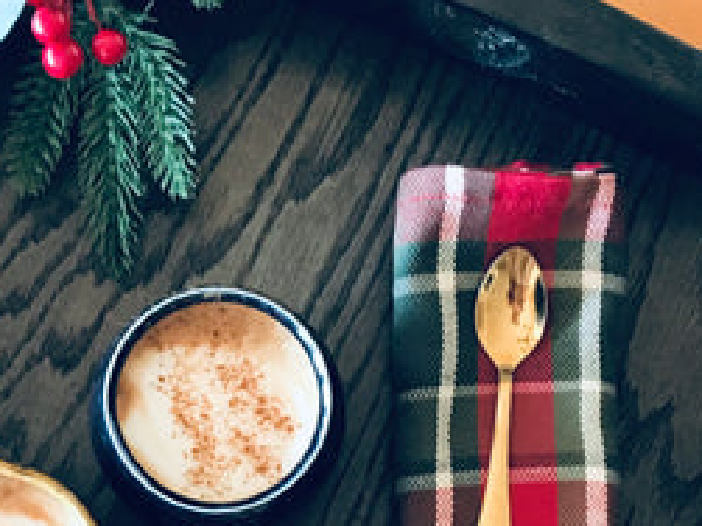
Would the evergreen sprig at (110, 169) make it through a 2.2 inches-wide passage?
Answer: yes
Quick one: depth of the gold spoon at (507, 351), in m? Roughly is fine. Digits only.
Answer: 0.84
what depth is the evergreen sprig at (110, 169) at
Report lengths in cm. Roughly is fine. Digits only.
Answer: 85
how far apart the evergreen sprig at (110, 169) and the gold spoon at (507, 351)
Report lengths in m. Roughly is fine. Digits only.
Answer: 0.18
